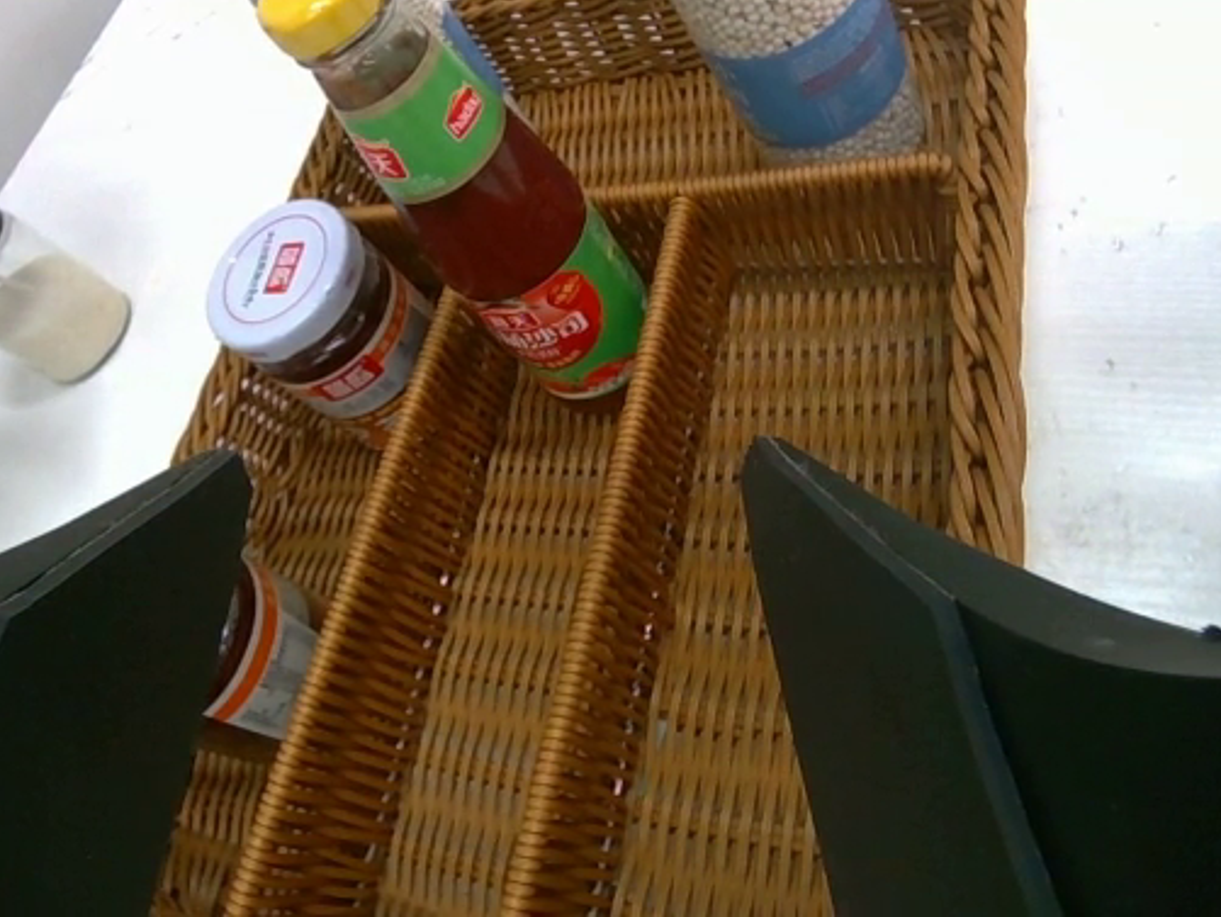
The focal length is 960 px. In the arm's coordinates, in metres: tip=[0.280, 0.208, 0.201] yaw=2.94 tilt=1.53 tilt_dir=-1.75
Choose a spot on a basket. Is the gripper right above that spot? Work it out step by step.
Basket: at (546, 577)
Spot straight below the gripper: (795, 739)
Offset right in the picture ≈ -0.075 m
Offset up in the picture ≈ 0.062 m
Picture right, in the arm's axes = (cos(yaw), sin(yaw)) = (cos(2.94), sin(2.94)) = (-0.980, 0.200)
Picture up, in the arm's axes = (-sin(yaw), cos(yaw)) = (-0.200, -0.980)
Move = offset right × picture right + offset up × picture up = -0.075 × (-0.980, 0.200) + 0.062 × (-0.200, -0.980) = (0.061, -0.076) m
New position = tip + move = (0.280, 0.208) + (0.061, -0.076) = (0.341, 0.132) m
Length of the move = √(0.061² + (-0.076)²) = 0.097 m
Lined up (within 0.02 m)? 0.097 ≥ 0.02, so no
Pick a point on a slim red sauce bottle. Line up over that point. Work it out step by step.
Slim red sauce bottle: at (502, 217)
Spot straight below the gripper: (795, 739)
Offset right in the picture ≈ -0.031 m
Offset up in the picture ≈ 0.119 m
Picture right, in the arm's axes = (cos(yaw), sin(yaw)) = (cos(2.94), sin(2.94)) = (-0.980, 0.200)
Picture up, in the arm's axes = (-sin(yaw), cos(yaw)) = (-0.200, -0.980)
Move = offset right × picture right + offset up × picture up = -0.031 × (-0.980, 0.200) + 0.119 × (-0.200, -0.980) = (0.007, -0.123) m
New position = tip + move = (0.280, 0.208) + (0.007, -0.123) = (0.287, 0.085) m
Length of the move = √(0.007² + (-0.123)²) = 0.123 m
Already lined up (within 0.02 m)? 0.123 ≥ 0.02, so no
